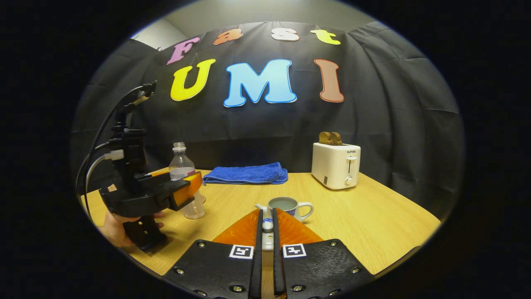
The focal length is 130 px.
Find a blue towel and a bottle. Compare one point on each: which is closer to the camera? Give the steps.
Blue towel: at (270, 173), depth ≈ 52.6 cm
Bottle: at (181, 167), depth ≈ 22.1 cm
Comparison: 22.1 < 52.6
Closer to the camera: bottle
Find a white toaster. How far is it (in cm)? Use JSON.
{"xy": [334, 158], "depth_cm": 38.0}
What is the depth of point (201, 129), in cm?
61.2
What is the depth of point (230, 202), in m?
0.353
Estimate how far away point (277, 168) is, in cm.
57.1
